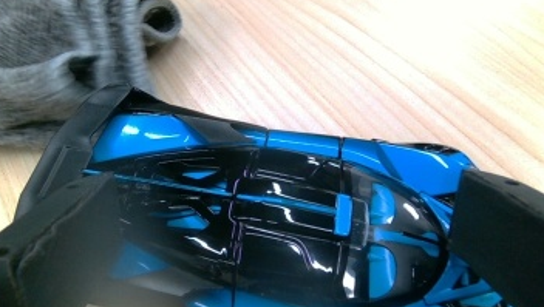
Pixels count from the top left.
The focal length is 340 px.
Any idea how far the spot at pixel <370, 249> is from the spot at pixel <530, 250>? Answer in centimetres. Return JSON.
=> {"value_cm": 3.6}
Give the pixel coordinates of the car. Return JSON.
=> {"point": [268, 227]}
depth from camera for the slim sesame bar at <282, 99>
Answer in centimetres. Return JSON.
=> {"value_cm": null}
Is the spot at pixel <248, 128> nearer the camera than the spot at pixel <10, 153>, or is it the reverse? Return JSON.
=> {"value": "spot at pixel <248, 128>"}
